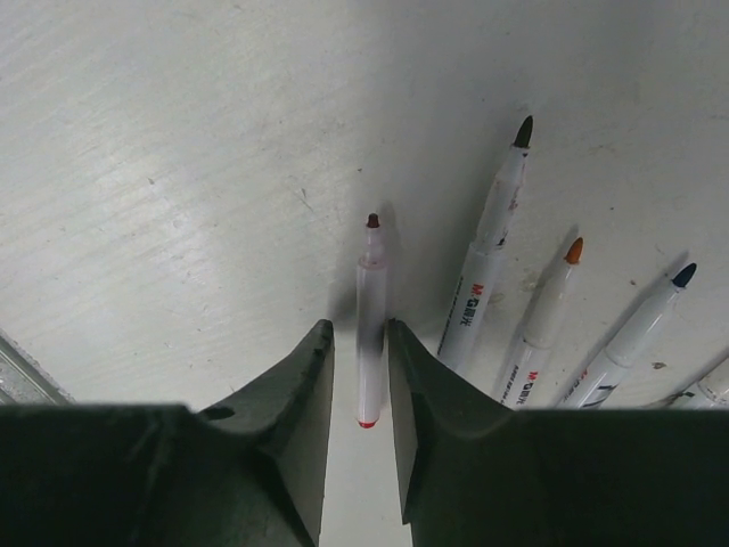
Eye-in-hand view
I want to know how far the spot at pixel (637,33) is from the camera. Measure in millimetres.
Approx. 97 mm
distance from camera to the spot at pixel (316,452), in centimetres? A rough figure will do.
Approx. 10 cm
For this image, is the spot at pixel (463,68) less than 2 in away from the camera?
No
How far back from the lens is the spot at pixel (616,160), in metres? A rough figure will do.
Approx. 0.11 m
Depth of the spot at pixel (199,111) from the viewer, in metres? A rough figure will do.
Approx. 0.12 m
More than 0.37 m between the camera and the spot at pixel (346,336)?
No
